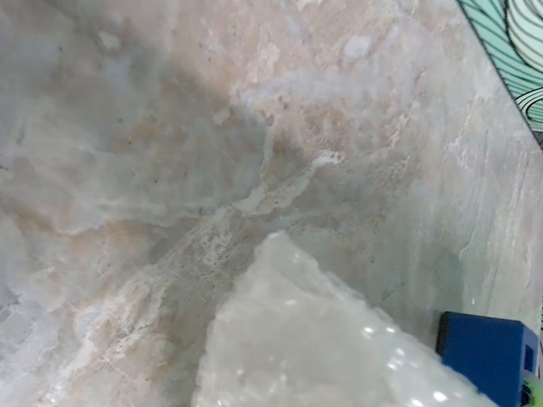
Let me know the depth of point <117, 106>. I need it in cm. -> 17.1 cm.
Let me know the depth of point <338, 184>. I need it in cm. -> 26.7 cm.
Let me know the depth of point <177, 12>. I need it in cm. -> 19.3 cm.
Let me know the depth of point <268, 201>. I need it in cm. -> 22.4 cm.
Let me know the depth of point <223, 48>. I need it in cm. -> 21.0 cm.
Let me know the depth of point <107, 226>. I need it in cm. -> 16.4 cm.
